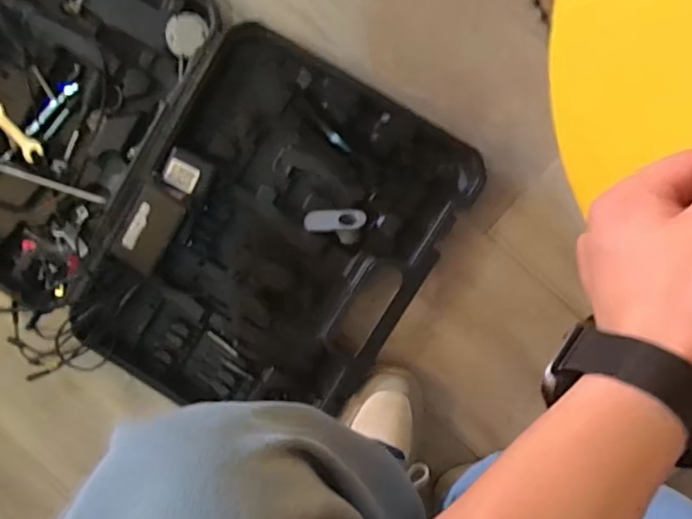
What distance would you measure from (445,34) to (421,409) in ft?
1.38

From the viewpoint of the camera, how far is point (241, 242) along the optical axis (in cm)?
62.9

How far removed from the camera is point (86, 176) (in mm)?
640

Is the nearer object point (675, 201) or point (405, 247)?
point (675, 201)

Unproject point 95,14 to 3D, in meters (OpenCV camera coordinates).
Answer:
(-0.291, -0.284, 0.617)

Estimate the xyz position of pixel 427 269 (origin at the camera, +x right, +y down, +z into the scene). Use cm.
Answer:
(8.9, 1.1, 60.9)

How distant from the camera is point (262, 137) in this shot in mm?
618

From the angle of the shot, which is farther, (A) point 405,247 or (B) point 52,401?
(B) point 52,401

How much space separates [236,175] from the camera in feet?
2.04

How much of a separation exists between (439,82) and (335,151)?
0.14 meters

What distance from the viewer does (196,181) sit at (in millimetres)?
605

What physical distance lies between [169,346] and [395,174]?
334 millimetres

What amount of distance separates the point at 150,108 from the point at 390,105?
0.28 metres

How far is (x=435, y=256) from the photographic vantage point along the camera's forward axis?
23.85 inches

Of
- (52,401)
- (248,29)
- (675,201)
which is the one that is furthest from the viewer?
(52,401)

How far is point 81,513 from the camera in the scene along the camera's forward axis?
0.20 m

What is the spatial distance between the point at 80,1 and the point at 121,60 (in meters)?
0.08

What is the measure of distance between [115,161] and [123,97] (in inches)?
3.01

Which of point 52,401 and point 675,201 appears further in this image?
point 52,401

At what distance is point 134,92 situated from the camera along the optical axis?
0.63 m

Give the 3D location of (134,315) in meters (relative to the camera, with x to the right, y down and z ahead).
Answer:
(-0.249, 0.066, 0.631)

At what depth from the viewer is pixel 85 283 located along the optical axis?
0.61m

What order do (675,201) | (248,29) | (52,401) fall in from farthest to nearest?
(52,401) → (248,29) → (675,201)
